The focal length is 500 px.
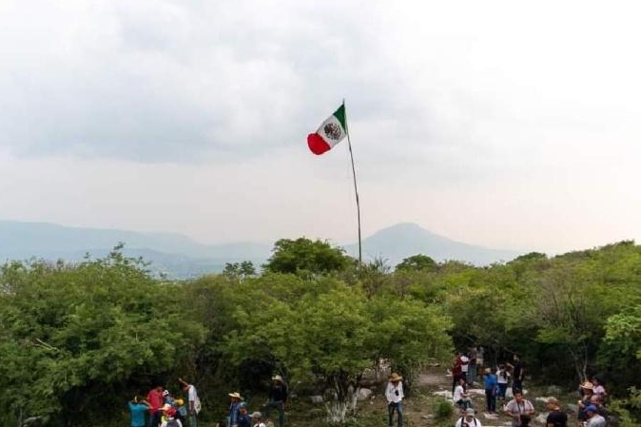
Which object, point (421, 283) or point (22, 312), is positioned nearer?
point (22, 312)

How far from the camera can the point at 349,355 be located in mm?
13370

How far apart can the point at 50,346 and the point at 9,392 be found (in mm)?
1610

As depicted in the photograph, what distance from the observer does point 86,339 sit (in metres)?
14.4

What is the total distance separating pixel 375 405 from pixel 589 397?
6236mm

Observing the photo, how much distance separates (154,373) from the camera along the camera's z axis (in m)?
15.9

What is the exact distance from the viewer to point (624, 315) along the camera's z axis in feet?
49.2

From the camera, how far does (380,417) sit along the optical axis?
14955mm

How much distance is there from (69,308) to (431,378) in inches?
568

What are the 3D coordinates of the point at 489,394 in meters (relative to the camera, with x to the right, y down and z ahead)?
(5.19, 5.61, 15.73)

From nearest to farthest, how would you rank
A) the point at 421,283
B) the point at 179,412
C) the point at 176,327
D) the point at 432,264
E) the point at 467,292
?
the point at 179,412 < the point at 176,327 < the point at 467,292 < the point at 421,283 < the point at 432,264

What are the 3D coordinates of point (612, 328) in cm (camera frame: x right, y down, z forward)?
(808, 322, 1439)

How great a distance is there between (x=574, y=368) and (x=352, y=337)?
10644 mm

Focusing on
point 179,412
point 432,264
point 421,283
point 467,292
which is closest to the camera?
point 179,412

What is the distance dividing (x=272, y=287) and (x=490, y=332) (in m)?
9.87

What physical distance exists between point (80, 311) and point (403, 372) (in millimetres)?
10275

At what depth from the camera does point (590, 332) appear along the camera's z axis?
54.9 feet

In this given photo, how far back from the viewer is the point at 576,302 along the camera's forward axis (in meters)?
17.4

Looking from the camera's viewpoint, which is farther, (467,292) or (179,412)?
(467,292)

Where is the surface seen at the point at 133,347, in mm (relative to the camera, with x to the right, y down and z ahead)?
(-5436, 3908, 14024)

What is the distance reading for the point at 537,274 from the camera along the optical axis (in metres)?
23.1

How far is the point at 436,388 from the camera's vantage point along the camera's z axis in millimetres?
19313

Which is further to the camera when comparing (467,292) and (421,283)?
(421,283)
